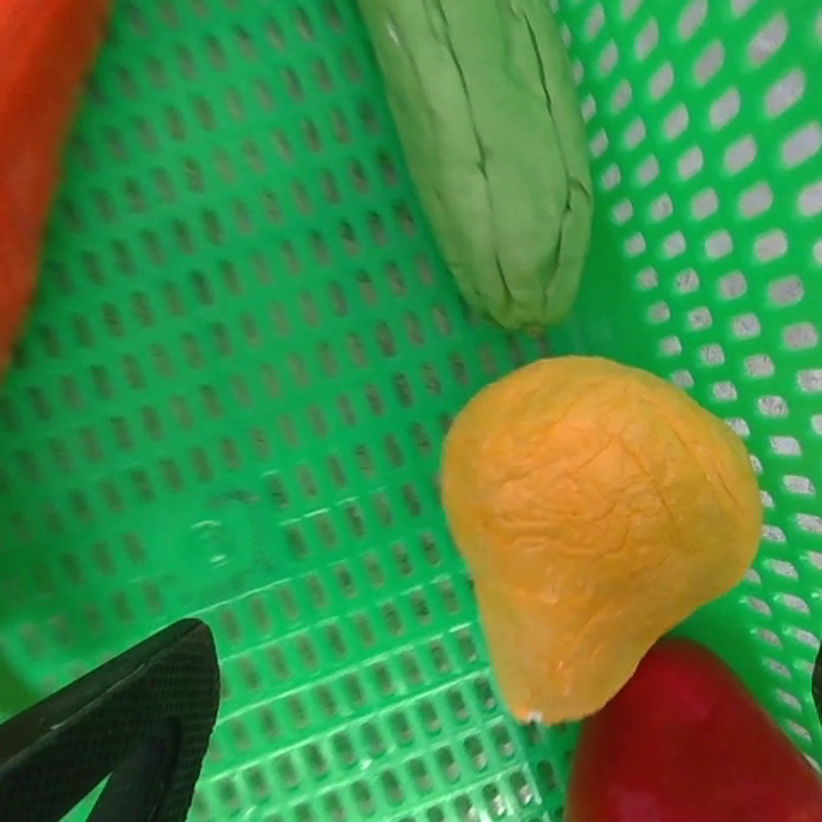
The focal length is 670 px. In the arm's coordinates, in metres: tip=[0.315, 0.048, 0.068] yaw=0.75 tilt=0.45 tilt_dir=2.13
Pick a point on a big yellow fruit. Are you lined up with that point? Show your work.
Big yellow fruit: at (601, 497)
Spot straight below the gripper: (512, 637)
Error right in the image ~ 0.013 m
Error up in the image ~ 0.022 m
Image right, in the arm's axes = (cos(yaw), sin(yaw)) = (cos(0.75), sin(0.75)) = (0.732, 0.682)
Image up, in the arm's axes = (-sin(yaw), cos(yaw)) = (-0.682, 0.732)
Move = error right * image right + error up * image up = 0.013 * (0.732, 0.682) + 0.022 * (-0.682, 0.732) = (-0.005, 0.025) m
Target = tip + move = (0.315, 0.048) + (-0.005, 0.025) = (0.310, 0.073) m
Distance to move = sqrt((-0.005)**2 + 0.025**2) = 0.025 m
Lined up (within 0.02 m)? 0.025 >= 0.02, so no
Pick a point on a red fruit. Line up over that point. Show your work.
Red fruit: at (680, 749)
Spot straight below the gripper: (512, 637)
Error right in the image ~ 0.034 m
Error up in the image ~ -0.030 m
Image right, in the arm's axes = (cos(yaw), sin(yaw)) = (cos(0.75), sin(0.75)) = (0.732, 0.682)
Image up, in the arm's axes = (-sin(yaw), cos(yaw)) = (-0.682, 0.732)
Move = error right * image right + error up * image up = 0.034 * (0.732, 0.682) + (-0.030) * (-0.682, 0.732) = (0.045, 0.001) m
Target = tip + move = (0.315, 0.048) + (0.045, 0.001) = (0.360, 0.049) m
Distance to move = sqrt(0.045**2 + 0.001**2) = 0.045 m
Lined up to begin with (within 0.02 m)? 0.045 >= 0.02, so no
